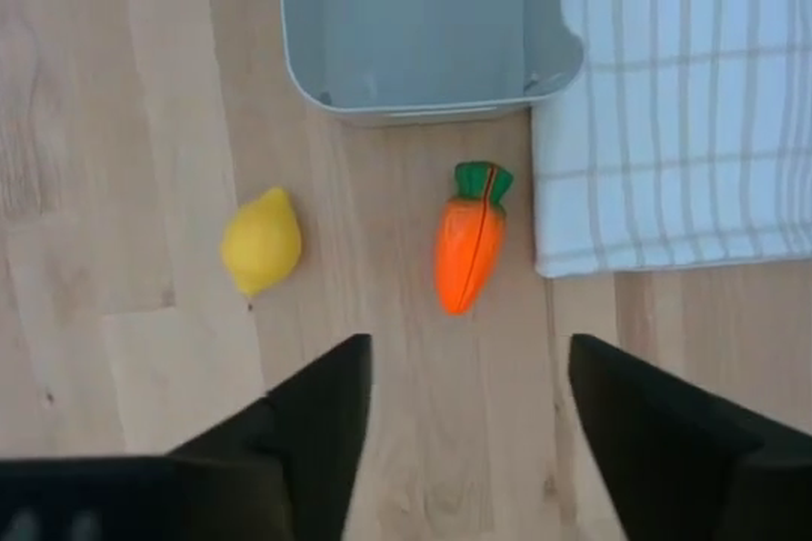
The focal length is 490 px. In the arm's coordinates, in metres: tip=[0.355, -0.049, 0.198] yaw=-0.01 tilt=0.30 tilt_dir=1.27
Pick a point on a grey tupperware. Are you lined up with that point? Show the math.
Grey tupperware: pixel (394, 60)
Where the gripper would land: (419, 287)
Error right in the image ≈ -0.015 m
Error up in the image ≈ 0.136 m
Image right, in the arm's axes = (cos(yaw), sin(yaw)) = (cos(-0.01), sin(-0.01)) = (1.000, -0.010)
Image up, in the arm's axes = (-sin(yaw), cos(yaw)) = (0.010, 1.000)
Move = error right * image right + error up * image up = -0.015 * (1.000, -0.010) + 0.136 * (0.010, 1.000) = (-0.014, 0.136) m
Target = tip + move = (0.355, -0.049) + (-0.014, 0.136) = (0.341, 0.087) m
Distance to move = sqrt((-0.014)^2 + 0.136^2) = 0.137 m
Lined up (within 0.02 m)? 0.137 >= 0.02, so no
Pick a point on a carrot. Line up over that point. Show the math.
Carrot: pixel (472, 220)
Where the gripper would land: (419, 287)
Error right in the image ≈ 0.028 m
Error up in the image ≈ 0.040 m
Image right, in the arm's axes = (cos(yaw), sin(yaw)) = (cos(-0.01), sin(-0.01)) = (1.000, -0.010)
Image up, in the arm's axes = (-sin(yaw), cos(yaw)) = (0.010, 1.000)
Move = error right * image right + error up * image up = 0.028 * (1.000, -0.010) + 0.040 * (0.010, 1.000) = (0.028, 0.040) m
Target = tip + move = (0.355, -0.049) + (0.028, 0.040) = (0.383, -0.009) m
Distance to move = sqrt(0.028^2 + 0.040^2) = 0.049 m
Lined up to begin with (within 0.02 m)? 0.049 >= 0.02, so no
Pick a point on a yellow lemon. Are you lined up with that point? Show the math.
Yellow lemon: pixel (262, 238)
Where the gripper would land: (419, 287)
Error right in the image ≈ -0.087 m
Error up in the image ≈ 0.030 m
Image right, in the arm's axes = (cos(yaw), sin(yaw)) = (cos(-0.01), sin(-0.01)) = (1.000, -0.010)
Image up, in the arm's axes = (-sin(yaw), cos(yaw)) = (0.010, 1.000)
Move = error right * image right + error up * image up = -0.087 * (1.000, -0.010) + 0.030 * (0.010, 1.000) = (-0.087, 0.031) m
Target = tip + move = (0.355, -0.049) + (-0.087, 0.031) = (0.268, -0.018) m
Distance to move = sqrt((-0.087)^2 + 0.031^2) = 0.092 m
Lined up (within 0.02 m)? 0.092 >= 0.02, so no
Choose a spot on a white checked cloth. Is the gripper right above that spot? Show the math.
White checked cloth: pixel (719, 137)
Where the gripper would land: (419, 287)
Error right in the image ≈ 0.185 m
Error up in the image ≈ 0.094 m
Image right, in the arm's axes = (cos(yaw), sin(yaw)) = (cos(-0.01), sin(-0.01)) = (1.000, -0.010)
Image up, in the arm's axes = (-sin(yaw), cos(yaw)) = (0.010, 1.000)
Move = error right * image right + error up * image up = 0.185 * (1.000, -0.010) + 0.094 * (0.010, 1.000) = (0.186, 0.092) m
Target = tip + move = (0.355, -0.049) + (0.186, 0.092) = (0.541, 0.043) m
Distance to move = sqrt(0.186^2 + 0.092^2) = 0.208 m
Lined up (within 0.02 m)? 0.208 >= 0.02, so no
